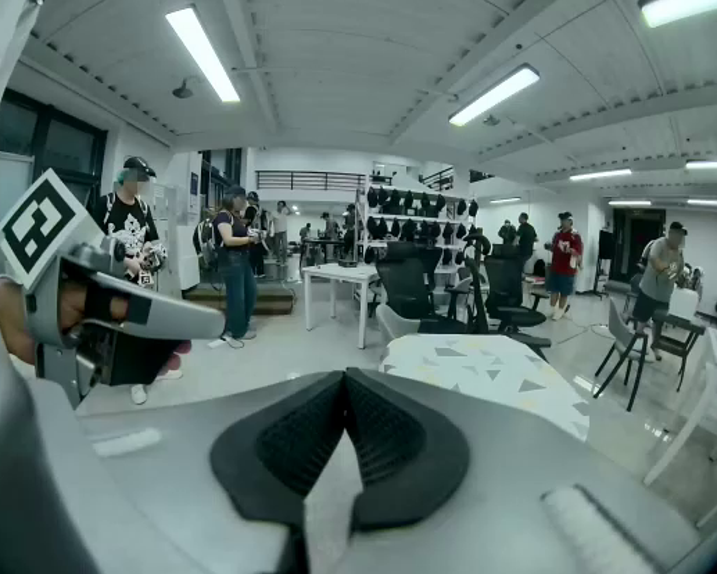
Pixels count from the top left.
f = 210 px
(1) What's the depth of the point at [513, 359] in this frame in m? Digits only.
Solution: 0.67
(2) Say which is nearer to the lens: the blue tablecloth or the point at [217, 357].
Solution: not found
